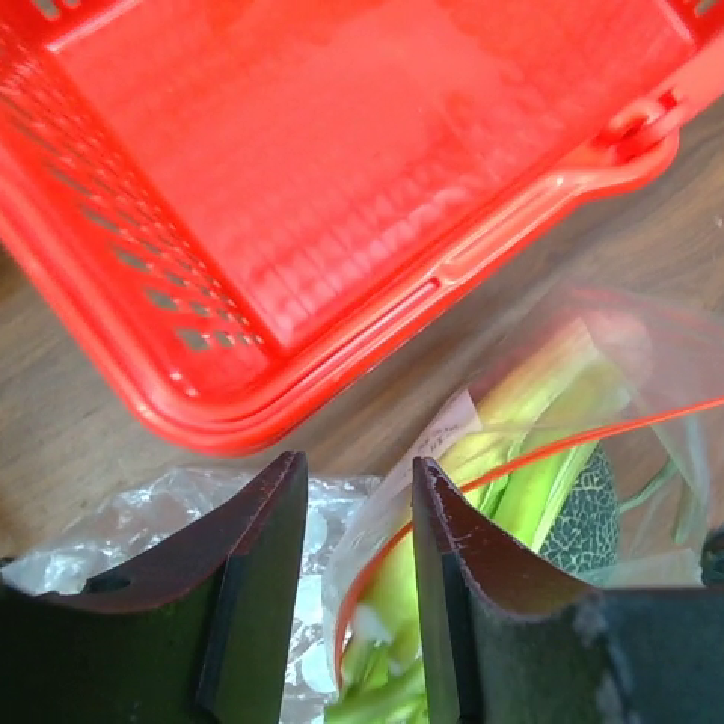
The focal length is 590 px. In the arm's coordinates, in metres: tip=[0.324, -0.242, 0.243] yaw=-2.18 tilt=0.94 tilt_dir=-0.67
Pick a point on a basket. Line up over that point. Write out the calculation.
Basket: at (353, 181)
Where the gripper would land: (340, 438)
Gap right in the picture ≈ 0.006 m
Gap up in the picture ≈ 0.168 m
Picture right, in the arm's axes = (cos(yaw), sin(yaw)) = (cos(-2.18), sin(-2.18)) = (-0.572, -0.820)
Picture up, in the arm's axes = (-sin(yaw), cos(yaw)) = (0.820, -0.572)
Move = gap right · picture right + gap up · picture up = 0.006 · (-0.572, -0.820) + 0.168 · (0.820, -0.572) = (0.134, -0.101) m
Goal = tip + move = (0.324, -0.242) + (0.134, -0.101) = (0.458, -0.343) m
Length of the move = √(0.134² + (-0.101)²) = 0.168 m
Lined up to begin with (within 0.02 m)? 0.168 ≥ 0.02, so no
